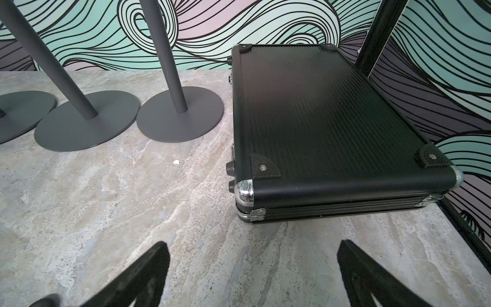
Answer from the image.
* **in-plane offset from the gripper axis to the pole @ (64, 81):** 24.5 cm to the left / 6.4 cm up.
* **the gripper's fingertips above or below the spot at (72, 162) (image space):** Below.
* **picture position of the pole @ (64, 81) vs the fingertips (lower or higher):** Higher.
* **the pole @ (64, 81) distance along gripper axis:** 17.4 cm.
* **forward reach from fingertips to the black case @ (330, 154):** 9.2 cm.
